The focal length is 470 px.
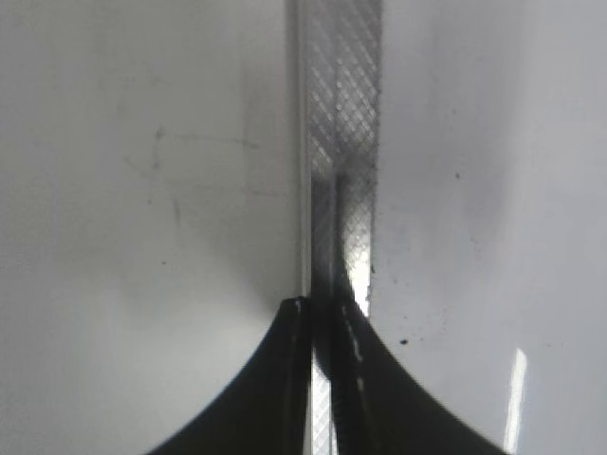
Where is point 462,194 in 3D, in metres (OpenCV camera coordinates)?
(0.041, -0.004, 0.120)

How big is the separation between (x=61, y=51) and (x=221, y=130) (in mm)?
36

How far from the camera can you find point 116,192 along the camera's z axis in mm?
109

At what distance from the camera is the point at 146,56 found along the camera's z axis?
10.1cm

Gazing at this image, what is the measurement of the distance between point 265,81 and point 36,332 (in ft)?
0.276

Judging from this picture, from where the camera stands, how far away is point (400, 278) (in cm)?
12.6

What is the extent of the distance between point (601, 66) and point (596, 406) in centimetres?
10.8

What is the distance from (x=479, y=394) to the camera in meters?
0.143

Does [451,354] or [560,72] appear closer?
[560,72]

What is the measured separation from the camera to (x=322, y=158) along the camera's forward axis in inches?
4.41

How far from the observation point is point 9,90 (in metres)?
0.099

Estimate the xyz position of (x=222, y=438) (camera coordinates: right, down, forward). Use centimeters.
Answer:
(-1.1, 3.1, 6.5)

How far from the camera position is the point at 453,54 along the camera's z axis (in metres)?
0.109

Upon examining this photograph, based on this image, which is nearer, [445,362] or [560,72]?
[560,72]

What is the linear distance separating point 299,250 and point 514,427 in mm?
94

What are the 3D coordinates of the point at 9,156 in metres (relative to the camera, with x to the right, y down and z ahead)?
(-0.064, -0.012, 0.103)

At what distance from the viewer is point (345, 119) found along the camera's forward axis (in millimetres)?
110

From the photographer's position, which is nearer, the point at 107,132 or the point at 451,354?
the point at 107,132

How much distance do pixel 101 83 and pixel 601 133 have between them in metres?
0.122

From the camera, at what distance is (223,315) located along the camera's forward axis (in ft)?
0.406

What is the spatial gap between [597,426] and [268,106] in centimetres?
15.1
